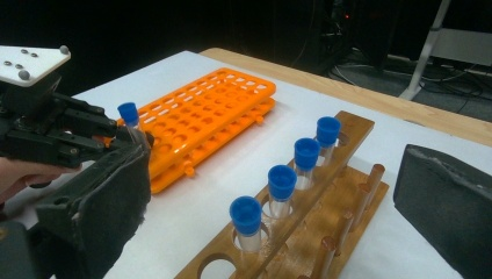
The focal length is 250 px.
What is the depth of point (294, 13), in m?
1.468
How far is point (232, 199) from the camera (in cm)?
28.8
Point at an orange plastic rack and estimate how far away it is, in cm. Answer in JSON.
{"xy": [194, 119], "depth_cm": 33.4}
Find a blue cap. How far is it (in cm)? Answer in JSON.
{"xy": [245, 210], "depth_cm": 13.1}
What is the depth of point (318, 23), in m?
1.505
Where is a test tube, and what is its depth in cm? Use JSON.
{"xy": [282, 177], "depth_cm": 14.9}
